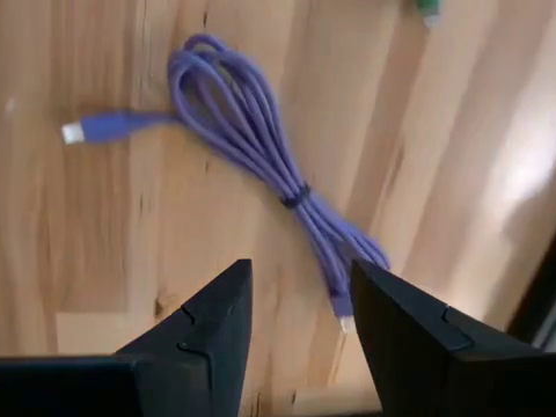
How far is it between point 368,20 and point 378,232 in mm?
105

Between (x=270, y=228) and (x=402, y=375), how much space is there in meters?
0.121

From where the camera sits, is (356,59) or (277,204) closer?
(356,59)

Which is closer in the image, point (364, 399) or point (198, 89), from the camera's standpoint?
point (198, 89)

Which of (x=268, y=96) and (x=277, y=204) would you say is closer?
(x=268, y=96)

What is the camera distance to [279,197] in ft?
0.565

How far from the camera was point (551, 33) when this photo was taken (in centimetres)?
18.0

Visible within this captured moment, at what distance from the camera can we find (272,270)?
20.0cm

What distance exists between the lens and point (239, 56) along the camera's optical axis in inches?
5.61

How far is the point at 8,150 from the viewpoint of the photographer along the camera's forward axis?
0.474ft

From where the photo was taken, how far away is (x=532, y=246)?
239 mm

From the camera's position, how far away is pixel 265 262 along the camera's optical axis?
0.197 meters

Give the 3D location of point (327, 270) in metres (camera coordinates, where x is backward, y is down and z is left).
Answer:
(-0.198, 0.033, -0.026)

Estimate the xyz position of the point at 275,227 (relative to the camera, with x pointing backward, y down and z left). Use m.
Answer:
(-0.189, 0.010, 0.002)

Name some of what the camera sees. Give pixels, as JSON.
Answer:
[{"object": "purple cable", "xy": [258, 145]}]

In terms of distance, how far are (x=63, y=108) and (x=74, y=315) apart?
0.102 meters

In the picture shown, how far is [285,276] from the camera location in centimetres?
20.3
